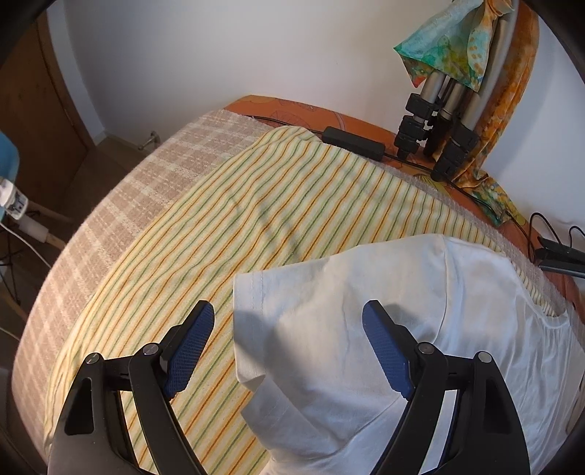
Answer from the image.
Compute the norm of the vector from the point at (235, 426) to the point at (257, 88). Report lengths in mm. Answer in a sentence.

I get 410 mm.

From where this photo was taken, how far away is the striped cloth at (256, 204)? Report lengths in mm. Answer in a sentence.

I'd say 172 mm.

